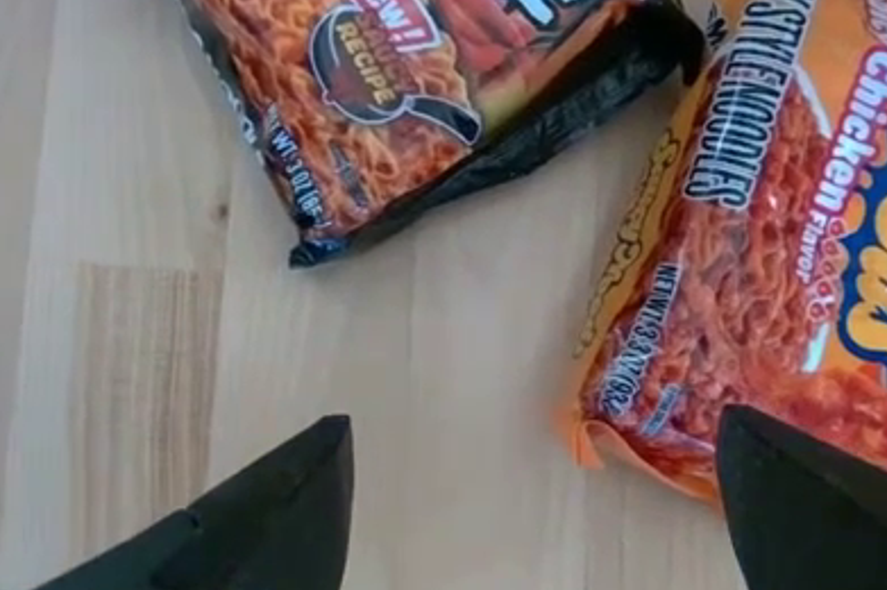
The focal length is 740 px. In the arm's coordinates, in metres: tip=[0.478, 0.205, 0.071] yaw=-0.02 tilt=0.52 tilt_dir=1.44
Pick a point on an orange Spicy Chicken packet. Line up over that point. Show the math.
Orange Spicy Chicken packet: pixel (856, 266)
Where the gripper would land: (481, 454)
Offset right in the picture ≈ 0.074 m
Offset up in the picture ≈ 0.039 m
Picture right, in the arm's axes = (cos(yaw), sin(yaw)) = (cos(-0.02), sin(-0.02)) = (1.000, -0.020)
Picture up, in the arm's axes = (-sin(yaw), cos(yaw)) = (0.020, 1.000)
Move = offset right * picture right + offset up * picture up = 0.074 * (1.000, -0.020) + 0.039 * (0.020, 1.000) = (0.075, 0.038) m
Target = tip + move = (0.478, 0.205) + (0.075, 0.038) = (0.553, 0.243) m
Length of the move = sqrt(0.075^2 + 0.038^2) = 0.084 m
Lined up before moving (within 0.02 m)? 0.084 >= 0.02, so no
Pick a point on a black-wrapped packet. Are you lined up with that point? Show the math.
Black-wrapped packet: pixel (416, 48)
Where the gripper would land: (481, 454)
Offset right in the picture ≈ -0.018 m
Offset up in the picture ≈ 0.085 m
Picture right, in the arm's axes = (cos(yaw), sin(yaw)) = (cos(-0.02), sin(-0.02)) = (1.000, -0.020)
Picture up, in the arm's axes = (-sin(yaw), cos(yaw)) = (0.020, 1.000)
Move = offset right * picture right + offset up * picture up = -0.018 * (1.000, -0.020) + 0.085 * (0.020, 1.000) = (-0.016, 0.085) m
Target = tip + move = (0.478, 0.205) + (-0.016, 0.085) = (0.462, 0.290) m
Length of the move = sqrt((-0.016)^2 + 0.085^2) = 0.086 m
Lined up (within 0.02 m)? 0.086 >= 0.02, so no
